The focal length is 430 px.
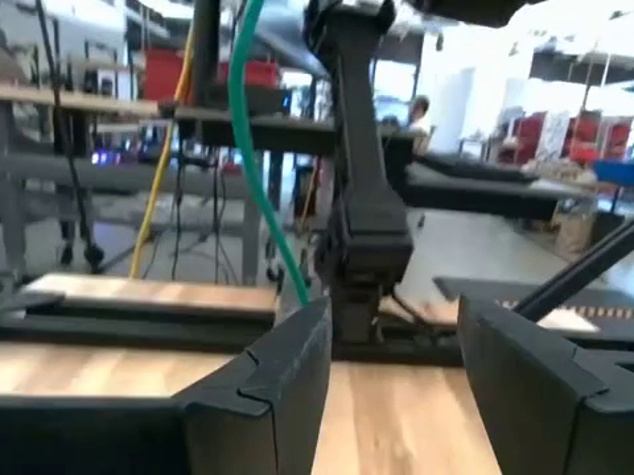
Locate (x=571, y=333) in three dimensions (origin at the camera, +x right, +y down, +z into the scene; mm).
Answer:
(316, 119, 502)

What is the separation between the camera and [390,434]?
34.1cm

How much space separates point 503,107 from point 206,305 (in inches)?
177.00

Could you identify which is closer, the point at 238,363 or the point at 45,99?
the point at 238,363

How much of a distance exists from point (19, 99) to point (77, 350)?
2000mm

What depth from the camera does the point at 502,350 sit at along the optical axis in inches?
2.99

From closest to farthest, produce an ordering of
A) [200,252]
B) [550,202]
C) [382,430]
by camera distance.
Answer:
[382,430] → [550,202] → [200,252]

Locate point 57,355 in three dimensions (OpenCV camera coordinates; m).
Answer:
(-0.245, 0.112, 0.424)

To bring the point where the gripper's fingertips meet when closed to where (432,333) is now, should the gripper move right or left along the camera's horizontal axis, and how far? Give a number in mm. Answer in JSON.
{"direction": "right", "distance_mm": 108}

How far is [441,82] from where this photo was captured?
4221 millimetres

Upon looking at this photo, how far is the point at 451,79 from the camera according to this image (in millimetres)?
4216

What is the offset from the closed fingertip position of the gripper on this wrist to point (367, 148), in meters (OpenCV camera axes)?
(0.033, -0.111, 0.329)

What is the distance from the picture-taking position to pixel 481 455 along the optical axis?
1.057 feet

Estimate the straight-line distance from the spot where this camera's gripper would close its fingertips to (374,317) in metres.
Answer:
0.34

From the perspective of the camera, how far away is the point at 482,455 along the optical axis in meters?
0.32

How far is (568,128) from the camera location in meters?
4.25

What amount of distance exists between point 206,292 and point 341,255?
268 millimetres

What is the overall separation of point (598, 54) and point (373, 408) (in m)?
5.00

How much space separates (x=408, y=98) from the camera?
4111 millimetres

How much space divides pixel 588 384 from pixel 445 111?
461.3cm

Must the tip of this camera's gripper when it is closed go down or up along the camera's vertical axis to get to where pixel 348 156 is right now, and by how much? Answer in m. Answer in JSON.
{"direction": "up", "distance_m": 0.102}

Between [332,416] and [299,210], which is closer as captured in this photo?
[332,416]

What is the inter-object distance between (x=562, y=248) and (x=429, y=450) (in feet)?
14.46

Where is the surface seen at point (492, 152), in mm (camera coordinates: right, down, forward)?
(1849, -900, 4376)

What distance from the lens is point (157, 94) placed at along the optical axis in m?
1.83

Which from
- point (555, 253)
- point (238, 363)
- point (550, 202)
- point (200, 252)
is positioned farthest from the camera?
point (555, 253)

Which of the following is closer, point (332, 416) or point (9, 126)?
point (332, 416)
